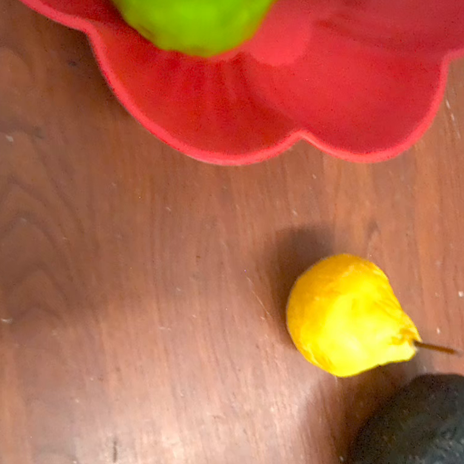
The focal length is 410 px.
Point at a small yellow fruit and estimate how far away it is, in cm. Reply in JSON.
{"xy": [352, 331], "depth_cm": 17.9}
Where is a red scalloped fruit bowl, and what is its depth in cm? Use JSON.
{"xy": [336, 78], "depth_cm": 21.0}
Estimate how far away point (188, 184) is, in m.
0.205
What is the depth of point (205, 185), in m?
0.207
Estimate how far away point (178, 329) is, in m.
0.203
